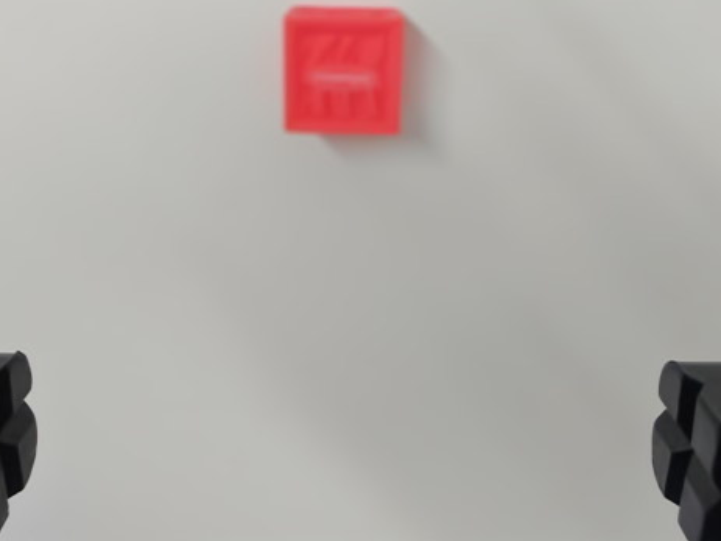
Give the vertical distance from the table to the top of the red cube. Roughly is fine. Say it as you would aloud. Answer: Five centimetres
